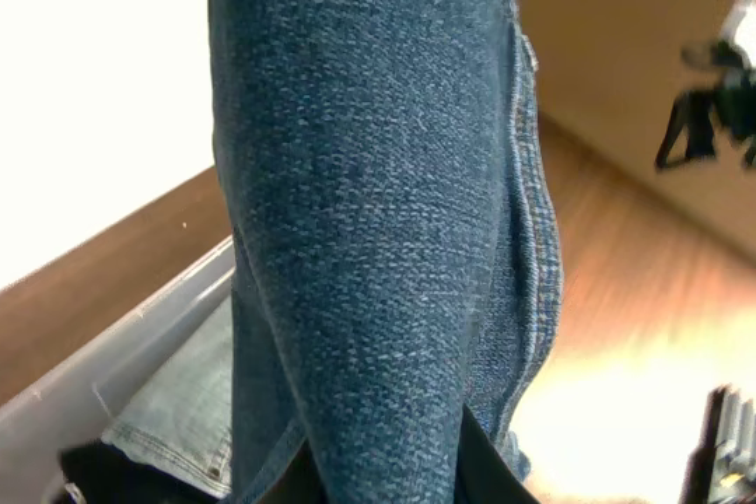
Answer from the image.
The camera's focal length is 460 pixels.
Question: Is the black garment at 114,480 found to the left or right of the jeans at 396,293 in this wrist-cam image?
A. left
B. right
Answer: A

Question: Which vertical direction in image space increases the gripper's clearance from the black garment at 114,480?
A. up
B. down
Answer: A

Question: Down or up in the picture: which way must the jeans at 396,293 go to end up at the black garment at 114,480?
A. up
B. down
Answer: B

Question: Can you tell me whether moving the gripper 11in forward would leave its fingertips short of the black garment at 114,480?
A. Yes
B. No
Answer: B

